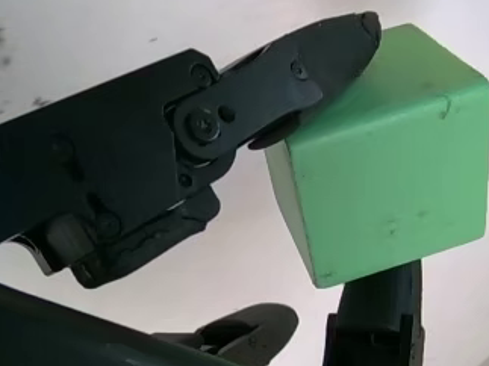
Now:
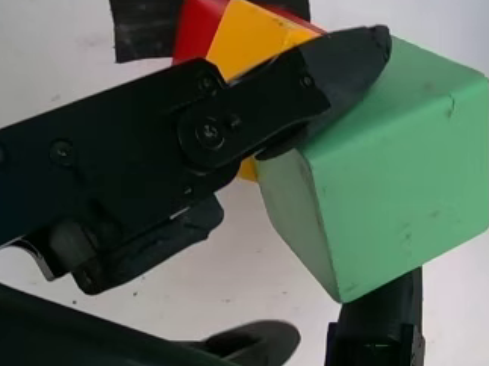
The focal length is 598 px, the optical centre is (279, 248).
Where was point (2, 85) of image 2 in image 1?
out of view
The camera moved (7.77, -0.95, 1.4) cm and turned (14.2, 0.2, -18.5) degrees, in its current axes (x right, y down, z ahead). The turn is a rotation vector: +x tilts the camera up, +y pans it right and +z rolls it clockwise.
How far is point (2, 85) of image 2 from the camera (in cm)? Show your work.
Same point in image 1: out of view, so can't triangulate
Estimated depth ≈ 22.9 cm
